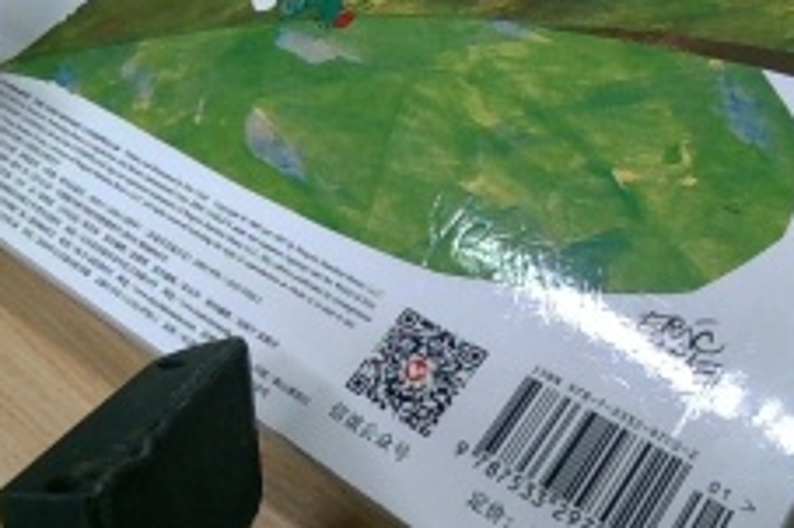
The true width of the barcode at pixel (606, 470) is 1.1 cm.
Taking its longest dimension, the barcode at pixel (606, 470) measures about 2.2 cm.
